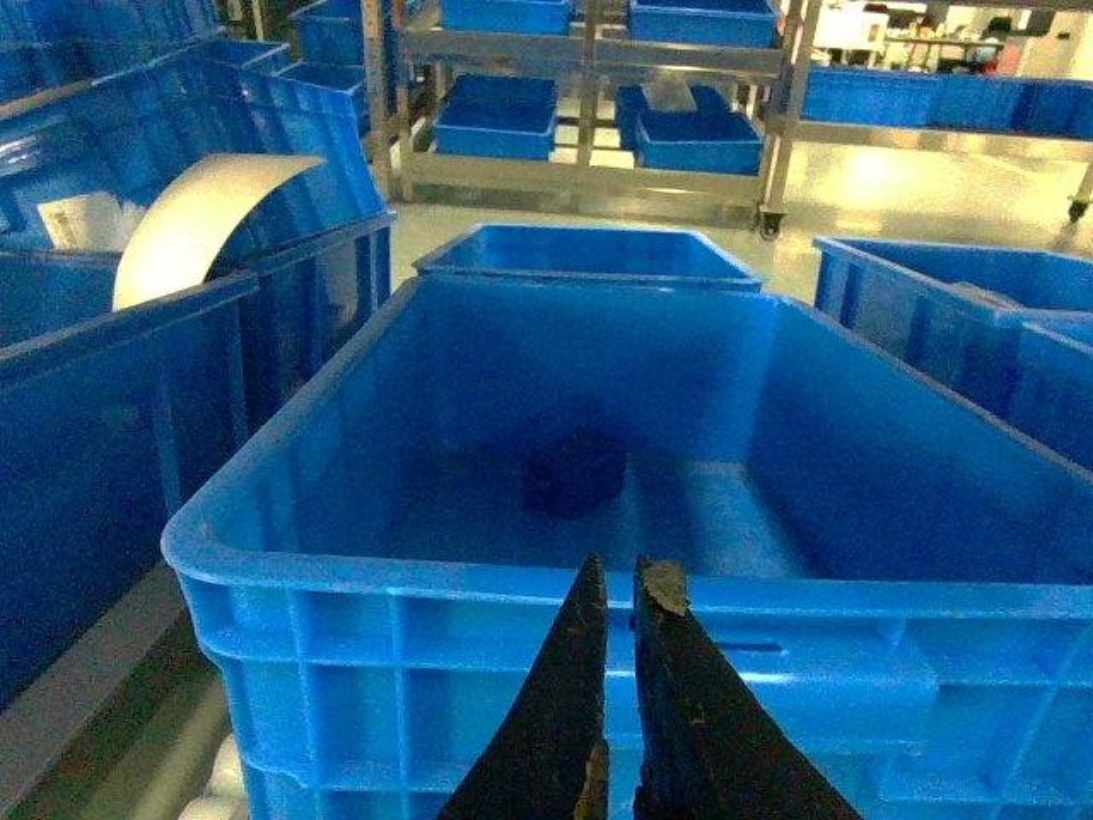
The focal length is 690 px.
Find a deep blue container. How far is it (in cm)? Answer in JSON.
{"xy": [509, 251], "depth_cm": 97.4}
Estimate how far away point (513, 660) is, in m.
0.18
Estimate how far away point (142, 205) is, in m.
0.57
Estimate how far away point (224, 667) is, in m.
0.19
